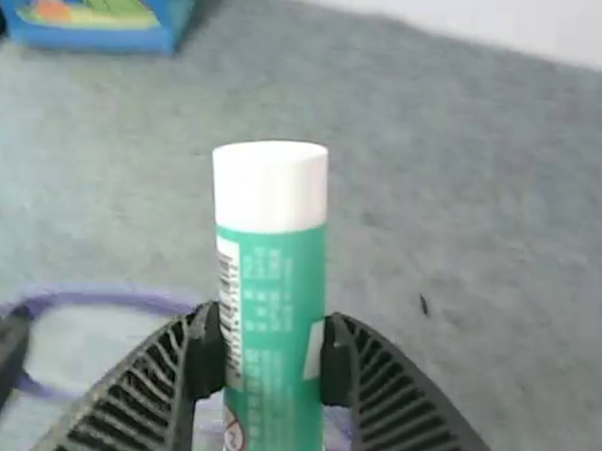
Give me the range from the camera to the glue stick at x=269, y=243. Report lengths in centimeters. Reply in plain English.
The glue stick at x=269, y=243 is at a depth of 11.8 cm.
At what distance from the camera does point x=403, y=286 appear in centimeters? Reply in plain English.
Along the camera's viewing axis, point x=403, y=286 is 41.6 cm out.
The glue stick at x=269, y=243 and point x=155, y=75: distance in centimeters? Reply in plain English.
The distance separating the glue stick at x=269, y=243 and point x=155, y=75 is roughly 50.6 cm.
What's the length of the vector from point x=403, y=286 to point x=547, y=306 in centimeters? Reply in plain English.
The estimated distance from point x=547, y=306 to point x=403, y=286 is 9.0 cm.
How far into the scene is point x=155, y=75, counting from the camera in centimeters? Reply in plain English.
The range from the camera to point x=155, y=75 is 58.3 cm.
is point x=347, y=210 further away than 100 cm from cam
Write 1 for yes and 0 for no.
0
